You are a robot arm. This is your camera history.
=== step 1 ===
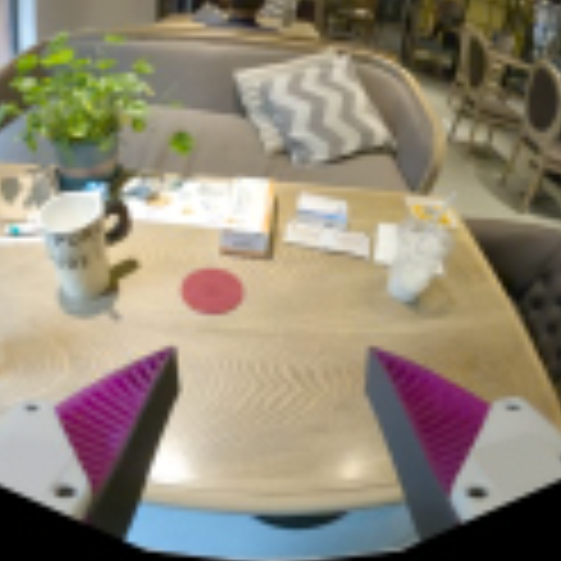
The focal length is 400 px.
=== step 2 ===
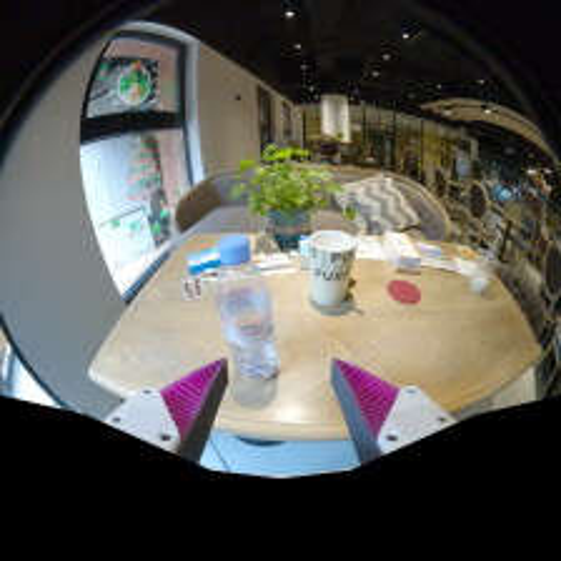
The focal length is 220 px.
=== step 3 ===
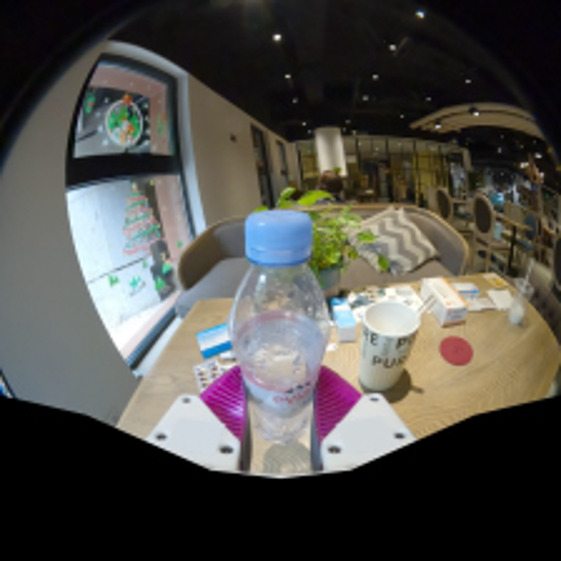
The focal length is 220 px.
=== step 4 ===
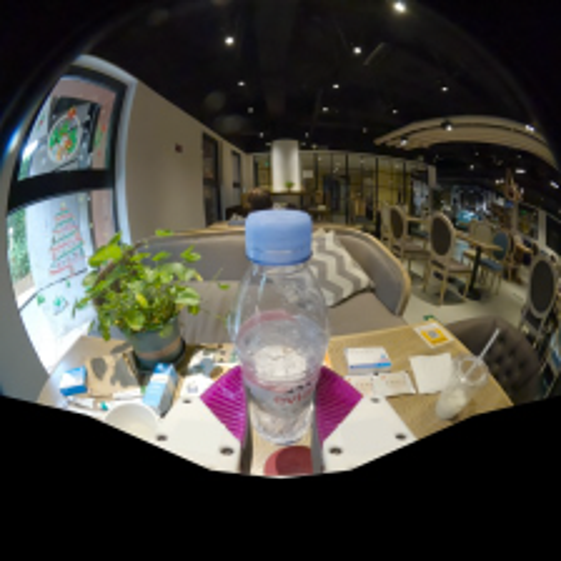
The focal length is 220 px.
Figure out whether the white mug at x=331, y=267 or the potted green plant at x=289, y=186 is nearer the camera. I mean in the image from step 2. The white mug
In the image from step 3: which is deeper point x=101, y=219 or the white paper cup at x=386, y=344 Point x=101, y=219
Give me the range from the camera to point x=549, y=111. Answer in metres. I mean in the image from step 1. 1.88 m
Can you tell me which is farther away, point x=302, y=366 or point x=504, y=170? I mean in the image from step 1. Point x=504, y=170
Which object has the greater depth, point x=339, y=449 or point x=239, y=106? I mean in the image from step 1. Point x=239, y=106
